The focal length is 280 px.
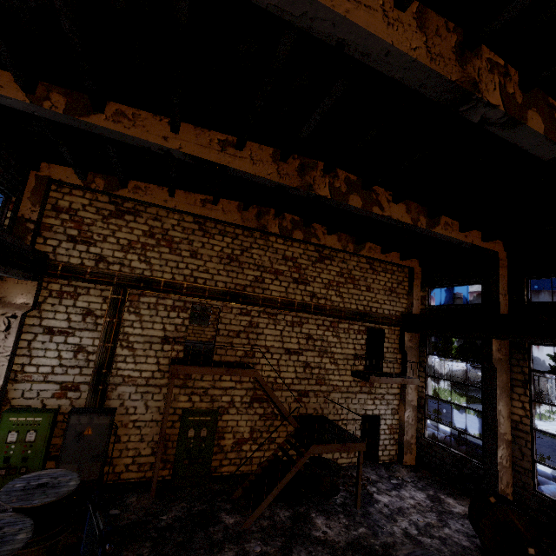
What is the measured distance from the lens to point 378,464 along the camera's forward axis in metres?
13.5

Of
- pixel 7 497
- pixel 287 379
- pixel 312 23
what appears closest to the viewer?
pixel 312 23

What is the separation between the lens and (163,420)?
9.28 m

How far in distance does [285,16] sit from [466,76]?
312 centimetres

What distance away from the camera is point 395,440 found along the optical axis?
1425 cm

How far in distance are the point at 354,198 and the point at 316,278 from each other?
5265mm

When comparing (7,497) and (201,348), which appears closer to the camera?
(7,497)

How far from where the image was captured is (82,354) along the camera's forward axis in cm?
979

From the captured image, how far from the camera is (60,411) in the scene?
30.8 feet

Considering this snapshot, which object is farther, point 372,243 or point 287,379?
point 372,243

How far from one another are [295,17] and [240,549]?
1156 centimetres

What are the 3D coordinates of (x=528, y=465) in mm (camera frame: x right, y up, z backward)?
(8987, -6713, -9969)

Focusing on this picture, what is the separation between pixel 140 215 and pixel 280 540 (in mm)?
11826

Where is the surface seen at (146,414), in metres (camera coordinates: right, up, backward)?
(-4.87, -5.06, -10.29)

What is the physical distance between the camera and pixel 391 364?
14.7 m

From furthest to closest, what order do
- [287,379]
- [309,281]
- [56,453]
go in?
1. [309,281]
2. [287,379]
3. [56,453]

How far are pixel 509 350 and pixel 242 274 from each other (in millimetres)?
11297

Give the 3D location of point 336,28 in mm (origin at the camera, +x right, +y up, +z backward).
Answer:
(815, 3473, -3865)

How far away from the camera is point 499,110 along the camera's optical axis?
16.0 feet

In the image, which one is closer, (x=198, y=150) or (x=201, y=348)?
(x=198, y=150)

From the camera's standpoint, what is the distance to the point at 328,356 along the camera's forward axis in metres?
13.4

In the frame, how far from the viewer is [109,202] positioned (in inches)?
420

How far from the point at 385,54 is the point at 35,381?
12.8 m
